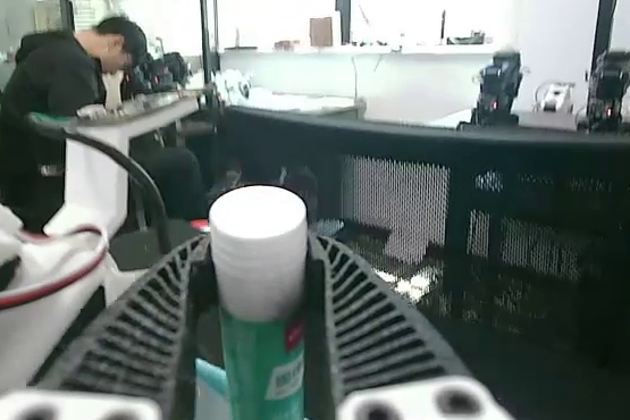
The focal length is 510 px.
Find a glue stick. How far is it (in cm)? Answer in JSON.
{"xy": [277, 242], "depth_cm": 10.8}
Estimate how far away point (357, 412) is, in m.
0.074
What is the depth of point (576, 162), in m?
0.408
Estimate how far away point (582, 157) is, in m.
0.404
